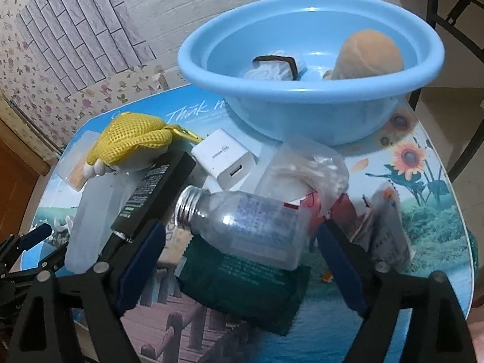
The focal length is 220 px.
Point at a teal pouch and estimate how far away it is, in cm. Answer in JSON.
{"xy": [261, 294], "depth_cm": 12.3}
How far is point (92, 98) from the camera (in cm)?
93.9
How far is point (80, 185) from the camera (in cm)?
26.2
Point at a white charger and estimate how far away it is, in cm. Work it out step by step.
Position in the image: (221, 155)
Endpoints: (206, 137), (243, 178)
Apparent size = sqrt((243 - 206)**2 + (178 - 137)**2) = 55 px
Real size ~ 5.0 cm
Distance = focal length * real size / apparent size = 220 * 5.0 / 55 = 20.0 cm
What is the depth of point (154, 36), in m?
0.707
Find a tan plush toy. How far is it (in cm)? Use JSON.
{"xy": [368, 53], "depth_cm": 10.4}
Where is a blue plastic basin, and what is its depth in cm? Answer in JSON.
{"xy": [332, 112], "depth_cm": 13.4}
